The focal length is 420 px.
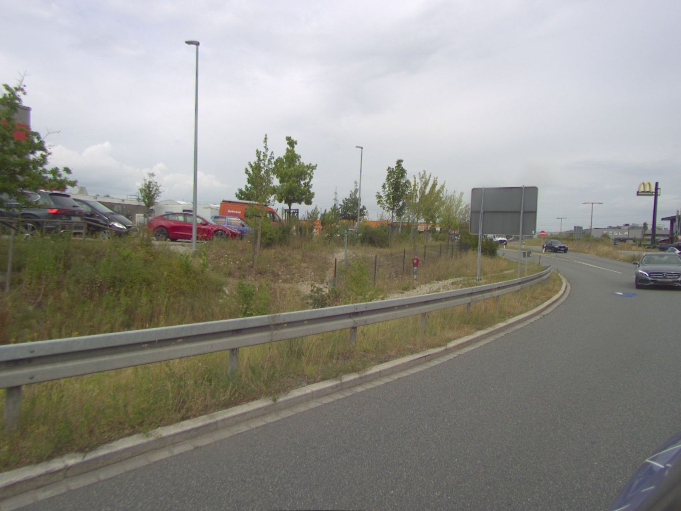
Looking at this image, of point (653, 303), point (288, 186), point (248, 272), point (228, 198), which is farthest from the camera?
point (228, 198)

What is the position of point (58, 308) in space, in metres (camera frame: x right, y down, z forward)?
(-6.89, 1.24, 9.99)

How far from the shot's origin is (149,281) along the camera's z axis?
41.1 ft

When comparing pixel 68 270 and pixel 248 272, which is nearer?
pixel 68 270

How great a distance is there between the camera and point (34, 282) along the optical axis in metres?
10.1

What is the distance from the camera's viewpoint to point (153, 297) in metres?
12.1

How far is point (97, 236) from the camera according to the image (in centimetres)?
1279

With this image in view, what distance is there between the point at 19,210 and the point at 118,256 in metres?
2.69

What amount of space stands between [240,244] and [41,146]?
8981 mm

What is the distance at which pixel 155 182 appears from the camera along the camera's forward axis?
34.2 m

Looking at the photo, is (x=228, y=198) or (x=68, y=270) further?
(x=228, y=198)

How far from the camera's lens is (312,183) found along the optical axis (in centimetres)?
2109

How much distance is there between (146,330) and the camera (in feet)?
35.5

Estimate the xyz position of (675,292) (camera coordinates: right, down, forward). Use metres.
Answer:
(11.73, 1.24, 15.46)

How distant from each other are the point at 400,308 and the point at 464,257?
20.0 metres

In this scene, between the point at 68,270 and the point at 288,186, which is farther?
the point at 288,186

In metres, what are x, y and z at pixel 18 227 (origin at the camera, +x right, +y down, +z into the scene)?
(-8.46, -0.70, 10.69)

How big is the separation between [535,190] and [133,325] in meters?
15.9

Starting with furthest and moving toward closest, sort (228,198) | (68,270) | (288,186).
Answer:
1. (228,198)
2. (288,186)
3. (68,270)

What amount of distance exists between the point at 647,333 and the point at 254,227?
40.2ft

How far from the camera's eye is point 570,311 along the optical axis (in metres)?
11.1

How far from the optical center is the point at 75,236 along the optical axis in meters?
11.9

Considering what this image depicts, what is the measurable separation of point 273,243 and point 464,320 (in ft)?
40.4
